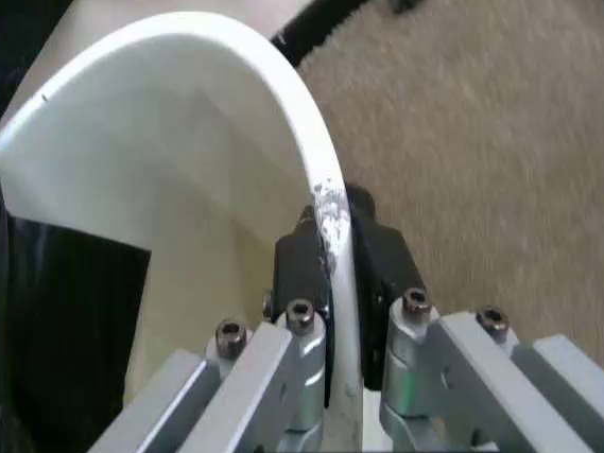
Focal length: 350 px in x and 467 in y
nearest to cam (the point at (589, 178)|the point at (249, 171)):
the point at (249, 171)
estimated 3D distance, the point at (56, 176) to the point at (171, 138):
66 mm
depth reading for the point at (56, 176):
185 mm
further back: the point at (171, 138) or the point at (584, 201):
the point at (584, 201)
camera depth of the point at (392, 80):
432 mm
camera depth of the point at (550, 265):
321 mm
